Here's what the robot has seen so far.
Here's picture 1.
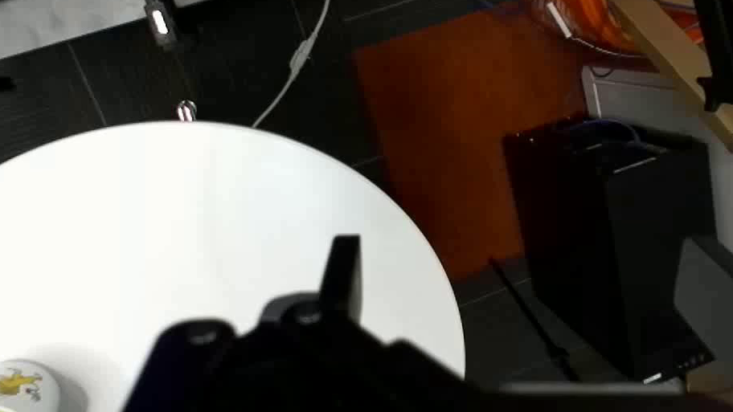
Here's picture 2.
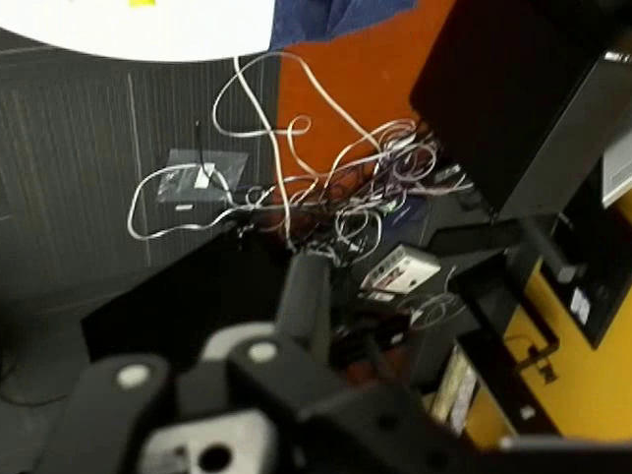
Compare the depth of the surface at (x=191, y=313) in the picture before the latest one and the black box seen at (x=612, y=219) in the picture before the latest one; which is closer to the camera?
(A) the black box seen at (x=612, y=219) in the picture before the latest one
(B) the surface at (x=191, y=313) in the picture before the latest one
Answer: B
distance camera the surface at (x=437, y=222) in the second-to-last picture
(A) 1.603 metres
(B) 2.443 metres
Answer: A
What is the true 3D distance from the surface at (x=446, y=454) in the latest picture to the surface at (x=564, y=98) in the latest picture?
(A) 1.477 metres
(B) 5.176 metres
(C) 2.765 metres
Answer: A
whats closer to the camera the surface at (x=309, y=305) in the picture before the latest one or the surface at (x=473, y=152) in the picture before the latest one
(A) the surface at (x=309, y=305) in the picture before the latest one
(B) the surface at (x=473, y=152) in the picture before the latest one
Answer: A
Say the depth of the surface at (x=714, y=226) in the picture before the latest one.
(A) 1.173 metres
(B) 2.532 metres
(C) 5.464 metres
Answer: A
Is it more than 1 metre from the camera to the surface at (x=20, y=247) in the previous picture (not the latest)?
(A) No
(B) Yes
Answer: A
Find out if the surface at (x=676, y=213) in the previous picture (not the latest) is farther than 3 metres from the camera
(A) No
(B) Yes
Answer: A
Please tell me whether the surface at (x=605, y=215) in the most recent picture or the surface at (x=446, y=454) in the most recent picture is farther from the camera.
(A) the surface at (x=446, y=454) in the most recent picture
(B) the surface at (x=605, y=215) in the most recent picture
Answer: B
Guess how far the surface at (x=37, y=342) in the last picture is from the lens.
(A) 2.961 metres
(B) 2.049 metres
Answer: B
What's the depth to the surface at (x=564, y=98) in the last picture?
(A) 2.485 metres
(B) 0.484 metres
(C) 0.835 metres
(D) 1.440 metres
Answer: D
